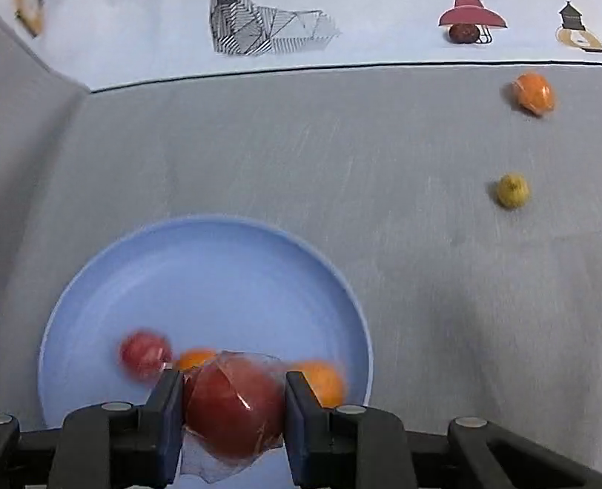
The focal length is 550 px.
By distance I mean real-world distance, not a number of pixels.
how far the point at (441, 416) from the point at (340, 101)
28.2 centimetres
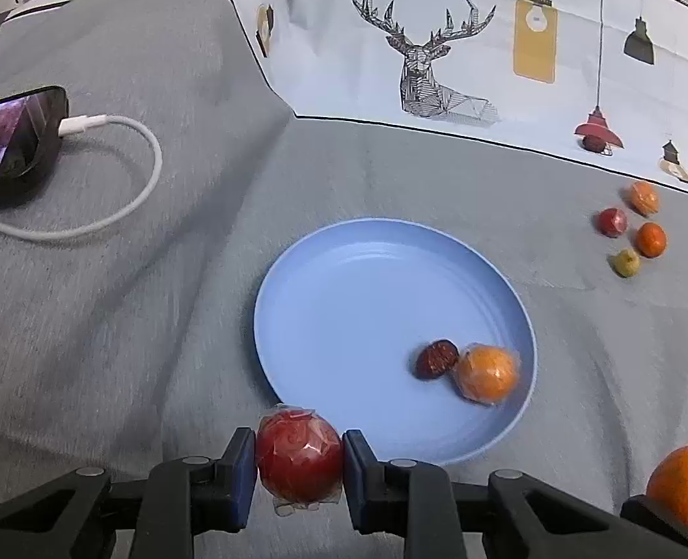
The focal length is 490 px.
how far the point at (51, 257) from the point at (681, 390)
46.2 centimetres
